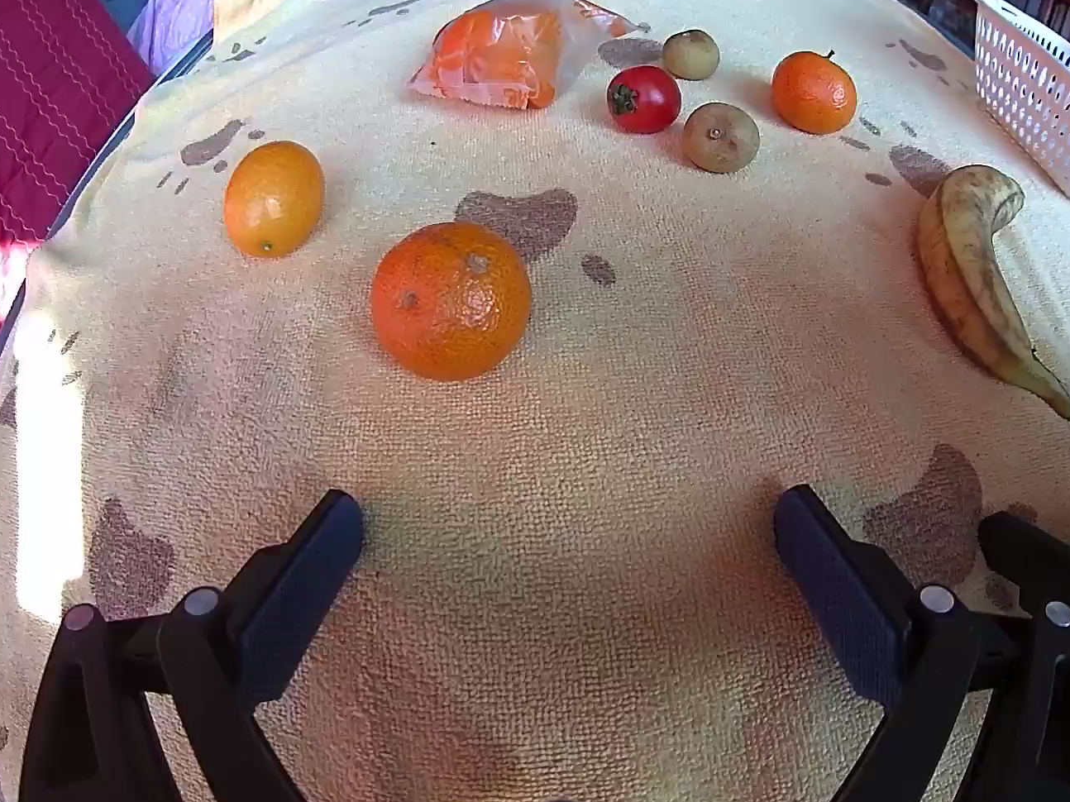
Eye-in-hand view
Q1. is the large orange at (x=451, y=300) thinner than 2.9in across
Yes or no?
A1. yes

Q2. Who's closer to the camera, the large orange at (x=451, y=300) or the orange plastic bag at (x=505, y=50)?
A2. the large orange

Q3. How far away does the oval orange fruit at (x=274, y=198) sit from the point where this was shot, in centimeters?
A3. 14.3cm

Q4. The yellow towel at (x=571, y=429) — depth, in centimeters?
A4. 12.2cm

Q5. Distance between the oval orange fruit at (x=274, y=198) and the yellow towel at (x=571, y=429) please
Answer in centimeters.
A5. 12.1cm

